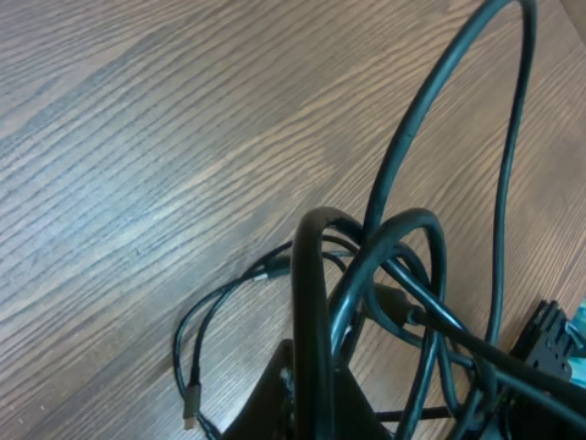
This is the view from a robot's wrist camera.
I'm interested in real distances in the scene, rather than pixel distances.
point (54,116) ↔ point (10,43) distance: 60 mm
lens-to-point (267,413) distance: 61 mm
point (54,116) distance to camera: 303 mm
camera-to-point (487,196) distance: 472 mm
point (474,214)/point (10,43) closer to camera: Point (10,43)
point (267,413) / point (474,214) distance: 454 mm
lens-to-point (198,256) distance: 328 mm
